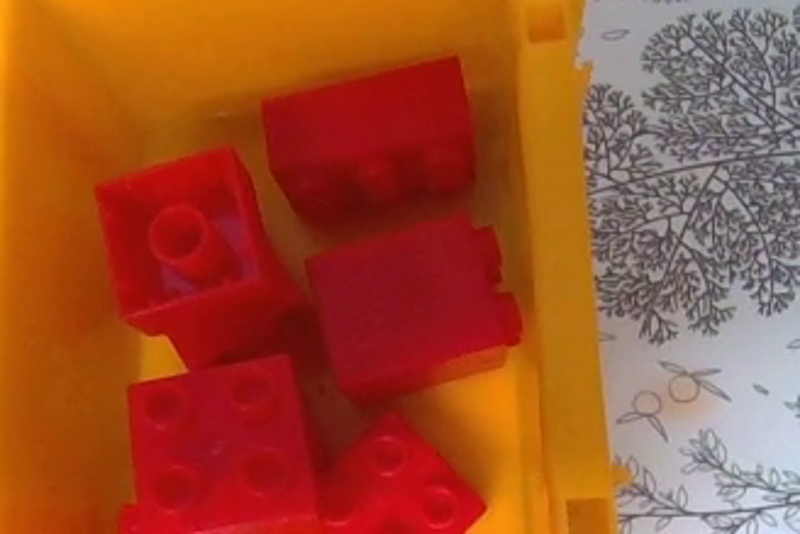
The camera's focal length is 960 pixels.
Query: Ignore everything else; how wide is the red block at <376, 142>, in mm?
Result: 33 millimeters
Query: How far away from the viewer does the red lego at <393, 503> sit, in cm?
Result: 21.5 centimeters
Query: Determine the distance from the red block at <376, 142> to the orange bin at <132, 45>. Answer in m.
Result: 0.060 meters
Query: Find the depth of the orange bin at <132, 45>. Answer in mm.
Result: 218 millimeters
